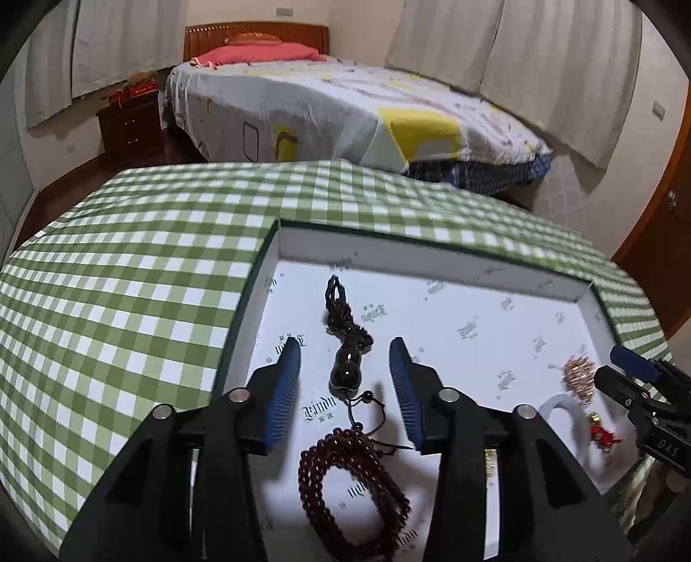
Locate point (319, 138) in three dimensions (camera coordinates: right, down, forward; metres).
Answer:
(-0.045, -0.243, 0.416)

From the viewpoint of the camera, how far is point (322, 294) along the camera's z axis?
18.2 centimetres

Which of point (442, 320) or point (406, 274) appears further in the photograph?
point (406, 274)

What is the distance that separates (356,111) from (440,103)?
0.45 meters

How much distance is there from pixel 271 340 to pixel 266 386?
78 mm

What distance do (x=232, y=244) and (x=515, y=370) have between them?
24.3 cm

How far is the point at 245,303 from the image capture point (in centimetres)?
13.6

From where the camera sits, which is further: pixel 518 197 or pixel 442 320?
pixel 518 197

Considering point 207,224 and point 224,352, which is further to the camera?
point 207,224

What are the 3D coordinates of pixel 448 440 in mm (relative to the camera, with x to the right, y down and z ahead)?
(26, 41, 56)

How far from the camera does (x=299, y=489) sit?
0.313ft

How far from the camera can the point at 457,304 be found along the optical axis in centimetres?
19.3

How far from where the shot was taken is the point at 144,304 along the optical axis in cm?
15.2

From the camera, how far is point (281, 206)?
239 millimetres

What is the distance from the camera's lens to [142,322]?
143 millimetres

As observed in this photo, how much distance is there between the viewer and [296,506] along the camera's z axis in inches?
3.67

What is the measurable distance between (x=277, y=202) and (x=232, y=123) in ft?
2.02

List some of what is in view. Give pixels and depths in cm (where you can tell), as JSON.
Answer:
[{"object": "dark nightstand", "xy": [130, 126]}, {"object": "shallow white tray", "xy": [432, 247], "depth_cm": 18.9}, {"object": "dark cord", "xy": [346, 368]}, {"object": "checked cloth", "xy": [130, 303], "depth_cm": 15.0}, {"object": "dark red bead bracelet", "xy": [350, 480]}, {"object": "bed", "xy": [346, 113], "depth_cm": 35.5}]
